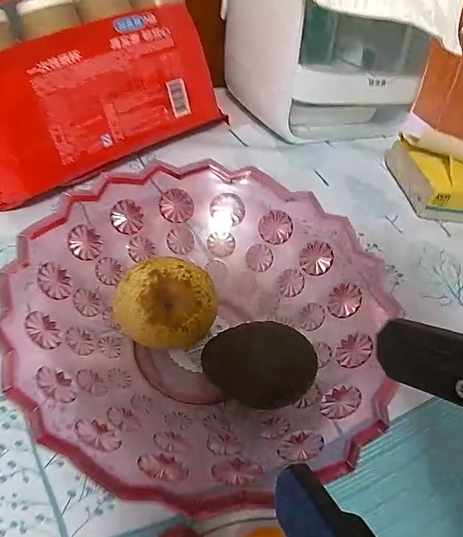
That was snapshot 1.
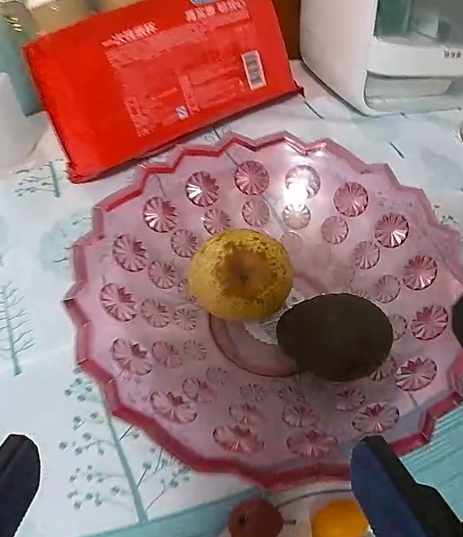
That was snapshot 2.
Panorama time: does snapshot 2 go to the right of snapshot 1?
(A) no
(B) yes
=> A
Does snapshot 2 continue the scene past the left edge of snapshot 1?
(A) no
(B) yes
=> B
